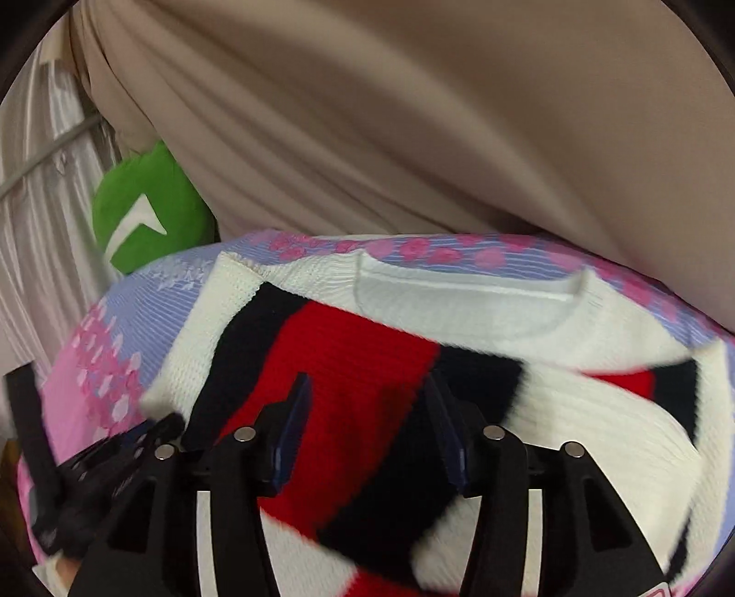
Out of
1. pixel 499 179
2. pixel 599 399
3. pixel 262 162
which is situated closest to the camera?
pixel 599 399

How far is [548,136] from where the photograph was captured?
0.357 ft

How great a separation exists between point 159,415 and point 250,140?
0.931 ft

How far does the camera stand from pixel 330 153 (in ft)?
0.764

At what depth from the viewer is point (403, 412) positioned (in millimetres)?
122

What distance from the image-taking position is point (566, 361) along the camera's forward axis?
0.351ft

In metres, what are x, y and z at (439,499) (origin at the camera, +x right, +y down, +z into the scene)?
(0.029, 0.077, 0.095)

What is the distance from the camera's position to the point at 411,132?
18.3 centimetres

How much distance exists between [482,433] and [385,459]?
5.5cm

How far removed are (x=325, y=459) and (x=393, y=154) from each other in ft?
0.728

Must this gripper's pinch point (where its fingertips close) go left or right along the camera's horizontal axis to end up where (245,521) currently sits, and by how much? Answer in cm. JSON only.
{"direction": "left", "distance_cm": 2.6}

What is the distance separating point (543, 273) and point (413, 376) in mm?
104

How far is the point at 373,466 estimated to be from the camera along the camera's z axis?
112mm

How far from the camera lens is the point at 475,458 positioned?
6.7cm

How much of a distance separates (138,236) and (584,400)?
0.640 metres

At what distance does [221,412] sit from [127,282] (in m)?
0.389

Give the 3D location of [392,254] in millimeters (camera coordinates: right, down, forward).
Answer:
(20, -44, 217)

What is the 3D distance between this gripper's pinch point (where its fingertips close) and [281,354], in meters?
0.059

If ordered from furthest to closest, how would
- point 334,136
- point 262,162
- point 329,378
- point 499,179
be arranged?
point 262,162
point 334,136
point 499,179
point 329,378

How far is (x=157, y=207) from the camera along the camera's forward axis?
0.384 metres

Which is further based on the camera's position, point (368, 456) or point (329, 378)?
point (329, 378)

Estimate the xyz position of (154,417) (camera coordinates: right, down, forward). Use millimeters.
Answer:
(-165, 82, 163)

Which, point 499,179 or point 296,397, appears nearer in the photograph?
point 296,397

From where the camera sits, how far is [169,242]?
42.2 centimetres

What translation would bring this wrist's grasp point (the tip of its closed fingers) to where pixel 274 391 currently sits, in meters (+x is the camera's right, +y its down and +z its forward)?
(-0.052, 0.008, 0.017)

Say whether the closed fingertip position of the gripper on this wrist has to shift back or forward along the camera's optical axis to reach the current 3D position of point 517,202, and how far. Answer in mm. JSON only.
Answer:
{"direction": "forward", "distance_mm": 58}

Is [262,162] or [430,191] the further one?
[262,162]
